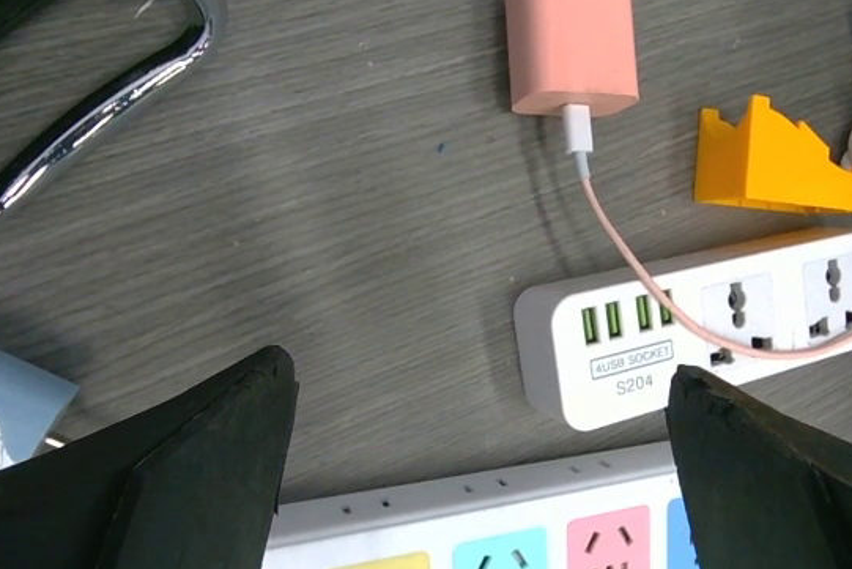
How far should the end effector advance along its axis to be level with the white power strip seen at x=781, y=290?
I'd say 0.089 m.

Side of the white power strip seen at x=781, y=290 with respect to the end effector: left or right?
Confirmed: right.

